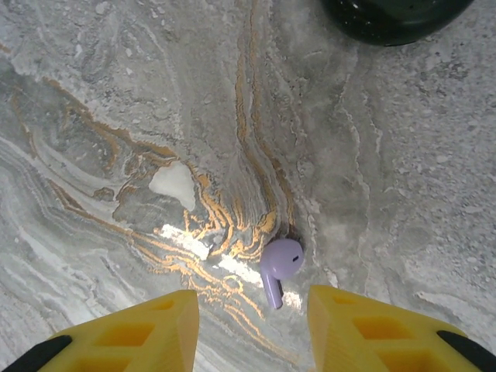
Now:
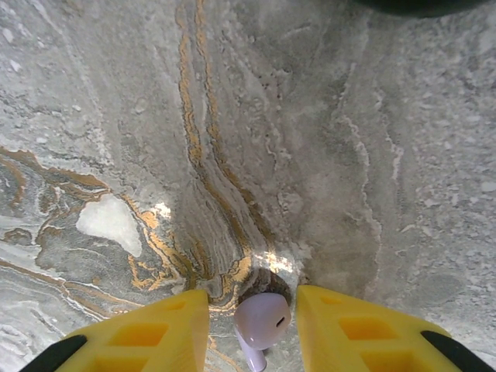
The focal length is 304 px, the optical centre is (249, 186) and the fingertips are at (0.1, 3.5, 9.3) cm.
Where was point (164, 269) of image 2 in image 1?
[210, 221]
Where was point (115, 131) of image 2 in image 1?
[188, 115]
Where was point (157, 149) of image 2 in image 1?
[216, 129]
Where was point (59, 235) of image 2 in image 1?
[134, 193]
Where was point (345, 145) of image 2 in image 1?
[343, 128]
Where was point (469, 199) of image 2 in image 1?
[429, 168]
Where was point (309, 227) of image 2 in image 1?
[318, 188]
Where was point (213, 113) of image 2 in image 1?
[256, 105]
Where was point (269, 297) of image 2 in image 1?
[288, 242]
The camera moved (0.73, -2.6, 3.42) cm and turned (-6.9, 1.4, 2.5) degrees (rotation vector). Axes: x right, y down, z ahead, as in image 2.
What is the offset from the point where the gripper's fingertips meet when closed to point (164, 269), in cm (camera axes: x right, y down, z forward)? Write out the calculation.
Match in image 1: (210, 221)
Lens distortion: small
With the camera's turn undone = (210, 221) rotated by (6.9, -1.4, -2.5) degrees = (203, 186)
Parallax in y = 186 - 269 = -83 px
Pixels from centre = 186 - 186 = 0 px
Depth = (focal length · move down - pixels from centre · move ahead) / parallax = (304 · (-2.6) - 0 · 3.42) / (-83) = (-790.4 - 0) / (-83) = -790.4 / (-83) = 9.5 cm
Right of the camera = (x - centre x) · depth / focal length = (164 - 249) · 9.5 / 304 = -2.7 cm
Down from the camera = (y - centre y) · depth / focal length = (269 - 186) · 9.5 / 304 = 2.6 cm
Offset = (right, down, depth) - fingertips = (-2.7, 2.6, 9.5) - (0.1, 3.5, 9.3) = (-2.8, -0.9, 0.2) cm
Between the fingers? maybe
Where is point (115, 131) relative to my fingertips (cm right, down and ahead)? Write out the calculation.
Match in image 1: (188, 115)
Lens distortion: small
With the camera's turn undone = (188, 115) rotated by (6.9, -1.4, -2.5) degrees = (174, 78)
Parallax in x = 174 - 115 = 59 px
Pixels from centre = 174 - 249 = -75 px
Depth = (focal length · move right - pixels from centre · move ahead) / parallax = (304 · 0.73 - (-75) · 3.42) / 59 = (221.92 - (-256.5)) / 59 = 478.42 / 59 = 8.1 cm
Right of the camera = (x - centre x) · depth / focal length = (115 - 249) · 8.1 / 304 = -3.6 cm
Down from the camera = (y - centre y) · depth / focal length = (131 - 186) · 8.1 / 304 = -1.5 cm
Offset = (right, down, depth) - fingertips = (-3.6, -1.5, 8.1) - (0.1, 3.5, 9.3) = (-3.7, -5.0, -1.2) cm
Between the fingers? no
